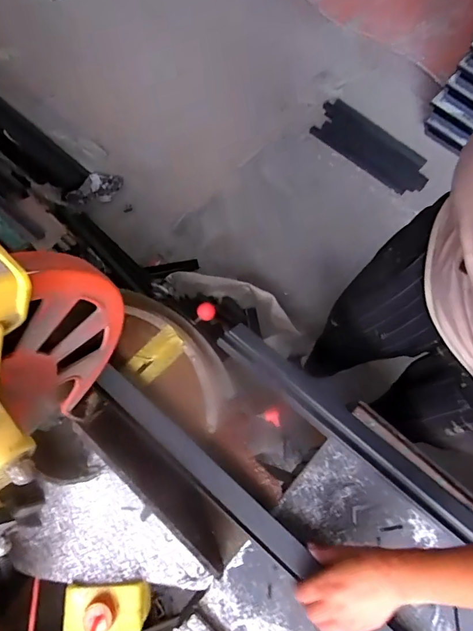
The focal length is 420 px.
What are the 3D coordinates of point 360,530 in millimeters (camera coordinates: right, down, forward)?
(178, 308, 612)

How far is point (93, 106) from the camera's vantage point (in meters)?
1.98

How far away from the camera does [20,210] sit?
1379 mm

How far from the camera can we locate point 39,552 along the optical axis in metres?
0.57

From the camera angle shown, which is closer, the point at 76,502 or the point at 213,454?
the point at 76,502

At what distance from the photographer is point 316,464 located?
0.64 metres

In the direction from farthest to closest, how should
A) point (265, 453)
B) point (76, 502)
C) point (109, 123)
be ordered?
point (109, 123) → point (265, 453) → point (76, 502)

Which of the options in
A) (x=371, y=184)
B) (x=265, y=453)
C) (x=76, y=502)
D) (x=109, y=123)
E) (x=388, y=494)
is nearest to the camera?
(x=76, y=502)

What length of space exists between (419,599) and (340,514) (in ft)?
0.50

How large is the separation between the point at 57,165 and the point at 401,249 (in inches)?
57.29

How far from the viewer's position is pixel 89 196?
1528 millimetres

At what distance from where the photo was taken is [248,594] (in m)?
0.57

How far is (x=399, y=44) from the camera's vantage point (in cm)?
182.7

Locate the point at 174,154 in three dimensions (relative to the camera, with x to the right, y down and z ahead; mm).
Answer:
(-321, -825, 2165)

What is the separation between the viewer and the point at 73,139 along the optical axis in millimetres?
1569

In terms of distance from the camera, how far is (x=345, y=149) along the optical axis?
66.46 inches

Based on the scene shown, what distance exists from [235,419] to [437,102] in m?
1.57

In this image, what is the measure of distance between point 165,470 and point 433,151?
1.61m

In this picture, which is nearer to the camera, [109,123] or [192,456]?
[192,456]

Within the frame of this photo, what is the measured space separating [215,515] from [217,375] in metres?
0.20

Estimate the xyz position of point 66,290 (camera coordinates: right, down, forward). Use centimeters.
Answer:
(-13.1, -1.9, 32.1)

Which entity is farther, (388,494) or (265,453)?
(265,453)

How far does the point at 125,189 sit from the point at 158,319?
1.07 m
